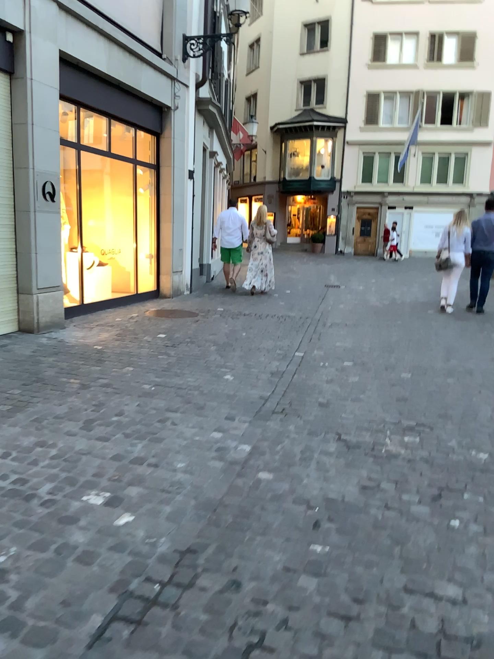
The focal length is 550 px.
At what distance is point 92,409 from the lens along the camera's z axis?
3.77 metres

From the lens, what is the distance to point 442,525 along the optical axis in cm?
243

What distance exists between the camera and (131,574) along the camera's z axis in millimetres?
2080

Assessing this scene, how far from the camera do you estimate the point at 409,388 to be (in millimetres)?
4398

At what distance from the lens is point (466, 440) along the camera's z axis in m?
3.40

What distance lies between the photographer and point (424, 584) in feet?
6.63

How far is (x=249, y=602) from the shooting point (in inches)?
75.9

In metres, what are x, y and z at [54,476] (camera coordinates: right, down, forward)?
(-0.99, 0.79, 2.81)

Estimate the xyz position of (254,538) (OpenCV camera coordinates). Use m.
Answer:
(0.04, 0.92, 2.33)

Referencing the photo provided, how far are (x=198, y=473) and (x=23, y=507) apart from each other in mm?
875

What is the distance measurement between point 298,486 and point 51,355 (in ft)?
9.88

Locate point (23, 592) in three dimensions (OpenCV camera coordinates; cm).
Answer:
(-80, 96, 195)

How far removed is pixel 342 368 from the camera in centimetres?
498

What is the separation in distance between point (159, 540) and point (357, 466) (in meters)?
1.23

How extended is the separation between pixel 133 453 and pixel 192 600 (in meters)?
1.30

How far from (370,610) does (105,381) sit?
9.82 feet

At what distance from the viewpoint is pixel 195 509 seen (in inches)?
101
